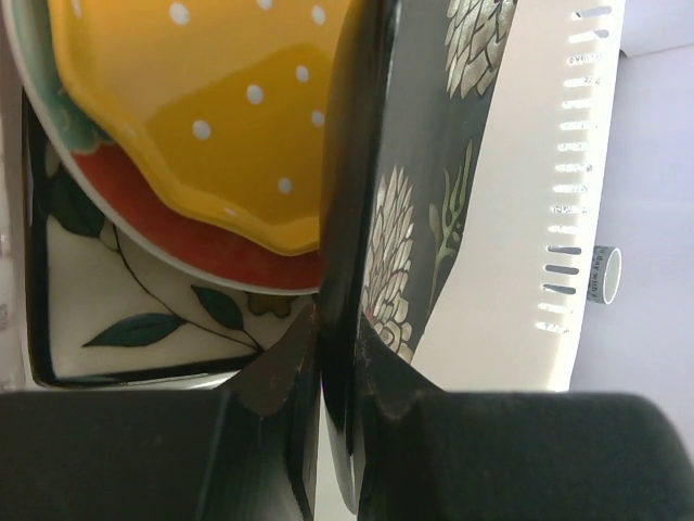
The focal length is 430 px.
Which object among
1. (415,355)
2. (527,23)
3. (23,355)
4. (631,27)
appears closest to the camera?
(23,355)

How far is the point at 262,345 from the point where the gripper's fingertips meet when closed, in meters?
0.068

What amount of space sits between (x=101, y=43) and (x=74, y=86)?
0.075 feet

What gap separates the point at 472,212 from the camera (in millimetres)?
276

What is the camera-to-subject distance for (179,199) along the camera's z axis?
153mm

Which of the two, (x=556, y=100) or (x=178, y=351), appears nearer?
(x=178, y=351)

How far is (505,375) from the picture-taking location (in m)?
0.262

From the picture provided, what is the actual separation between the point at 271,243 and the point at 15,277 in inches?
3.57

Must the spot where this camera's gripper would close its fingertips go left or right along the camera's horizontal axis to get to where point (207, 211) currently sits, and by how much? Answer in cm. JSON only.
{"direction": "left", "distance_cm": 4.8}

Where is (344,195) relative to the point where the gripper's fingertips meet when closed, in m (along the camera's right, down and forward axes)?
(0.003, -0.034, -0.052)

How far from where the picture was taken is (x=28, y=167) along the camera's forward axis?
5.91 inches

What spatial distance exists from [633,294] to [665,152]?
23.0 centimetres

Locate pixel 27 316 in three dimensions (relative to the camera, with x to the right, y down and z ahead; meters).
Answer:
(-0.108, 0.018, 0.146)

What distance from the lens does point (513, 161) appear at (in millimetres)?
258

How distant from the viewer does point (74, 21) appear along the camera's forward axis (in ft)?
0.446

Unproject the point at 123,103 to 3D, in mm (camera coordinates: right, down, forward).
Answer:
(-77, -57, 150)

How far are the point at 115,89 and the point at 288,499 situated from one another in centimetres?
14.5

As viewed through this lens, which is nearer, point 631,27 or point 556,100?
point 556,100

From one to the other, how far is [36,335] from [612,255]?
551 mm

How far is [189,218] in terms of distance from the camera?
0.551 feet

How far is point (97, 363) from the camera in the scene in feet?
0.524

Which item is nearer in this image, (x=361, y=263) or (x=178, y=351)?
(x=361, y=263)

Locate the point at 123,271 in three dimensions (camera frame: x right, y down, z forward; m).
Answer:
(-0.088, 0.003, 0.173)

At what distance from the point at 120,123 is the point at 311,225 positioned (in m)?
0.087

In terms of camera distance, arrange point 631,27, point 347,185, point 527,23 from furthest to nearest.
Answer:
point 631,27 → point 527,23 → point 347,185

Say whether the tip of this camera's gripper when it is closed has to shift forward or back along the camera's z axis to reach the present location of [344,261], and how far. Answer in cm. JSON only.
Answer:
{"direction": "back", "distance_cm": 4.6}

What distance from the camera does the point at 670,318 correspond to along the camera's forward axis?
0.662 m
